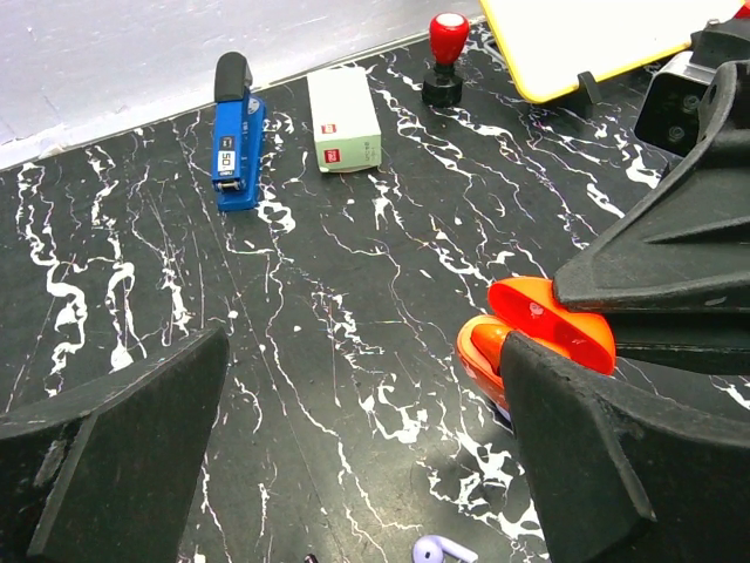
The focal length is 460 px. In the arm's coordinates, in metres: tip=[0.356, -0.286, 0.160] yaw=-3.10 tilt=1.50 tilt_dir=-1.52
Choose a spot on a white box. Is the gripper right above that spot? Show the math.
White box: pixel (345, 120)
Spot straight below the gripper: (367, 465)
Error right in the picture ≈ -0.022 m
Error up in the picture ≈ 0.269 m
Picture right, in the arm's axes = (cos(yaw), sin(yaw)) = (cos(-3.10), sin(-3.10)) = (-0.999, -0.042)
Picture up, in the arm's axes = (-sin(yaw), cos(yaw)) = (0.042, -0.999)
Move = error right × picture right + error up × picture up = -0.022 × (-0.999, -0.042) + 0.269 × (0.042, -0.999) = (0.033, -0.268) m
Goal = tip + move = (0.356, -0.286) + (0.033, -0.268) = (0.389, -0.554) m
Length of the move = √(0.033² + (-0.268)²) = 0.270 m
Lined up (within 0.02 m)? 0.270 ≥ 0.02, so no
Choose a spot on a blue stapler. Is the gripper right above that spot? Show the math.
Blue stapler: pixel (240, 112)
Spot straight below the gripper: (367, 465)
Error right in the picture ≈ -0.110 m
Error up in the picture ≈ 0.273 m
Picture right, in the arm's axes = (cos(yaw), sin(yaw)) = (cos(-3.10), sin(-3.10)) = (-0.999, -0.042)
Picture up, in the arm's axes = (-sin(yaw), cos(yaw)) = (0.042, -0.999)
Move = error right × picture right + error up × picture up = -0.110 × (-0.999, -0.042) + 0.273 × (0.042, -0.999) = (0.121, -0.268) m
Goal = tip + move = (0.356, -0.286) + (0.121, -0.268) = (0.477, -0.554) m
Length of the move = √(0.121² + (-0.268)²) = 0.294 m
Lined up (within 0.02 m)? 0.294 ≥ 0.02, so no
